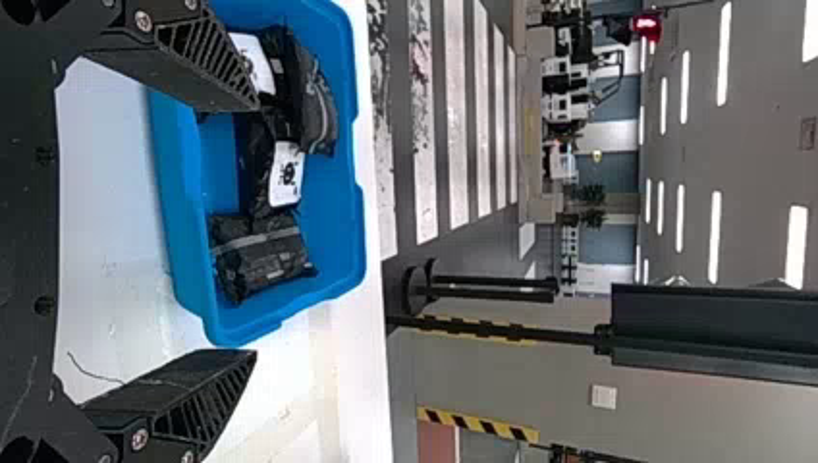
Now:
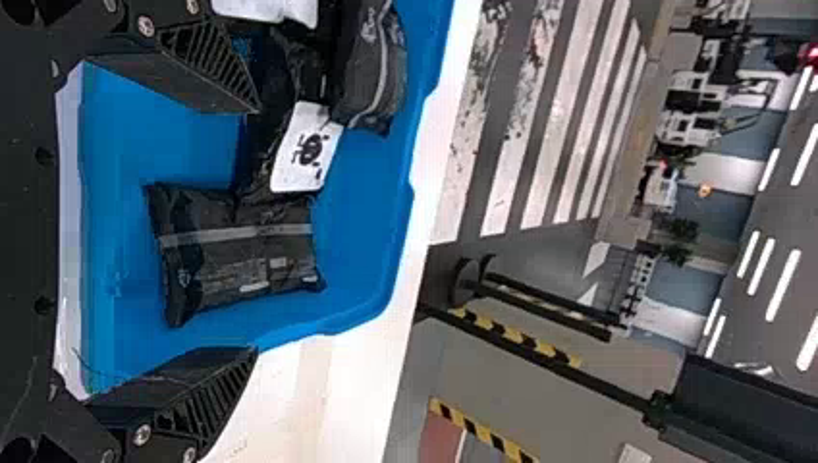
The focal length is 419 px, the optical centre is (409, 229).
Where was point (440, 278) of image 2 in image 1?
[394, 293]
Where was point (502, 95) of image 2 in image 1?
[401, 114]
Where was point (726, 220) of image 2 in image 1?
[623, 177]
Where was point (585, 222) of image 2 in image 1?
[507, 209]
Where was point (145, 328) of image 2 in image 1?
[218, 310]
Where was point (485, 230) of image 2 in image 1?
[420, 238]
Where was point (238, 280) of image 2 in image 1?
[264, 270]
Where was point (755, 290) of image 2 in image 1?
[662, 229]
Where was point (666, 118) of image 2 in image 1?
[547, 101]
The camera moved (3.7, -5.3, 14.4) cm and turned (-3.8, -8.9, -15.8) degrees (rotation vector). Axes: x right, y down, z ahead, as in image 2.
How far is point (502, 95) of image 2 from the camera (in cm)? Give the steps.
Same point in image 1: (401, 114)
Lens distortion: small
Corrected for the turn = (401, 114) rotated by (3.8, 8.9, 15.8) degrees = (503, 93)
Shift in y = 93 - 95 = -2 px, too small to triangulate
Depth ≈ 235.6 cm
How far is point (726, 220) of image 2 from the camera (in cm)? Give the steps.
Same point in image 1: (623, 177)
Lens distortion: small
Corrected for the turn = (623, 177) rotated by (3.8, 8.9, 15.8) degrees = (725, 219)
Shift in x = 725 - 726 = -1 px, too small to triangulate
Depth ≈ 1117.9 cm
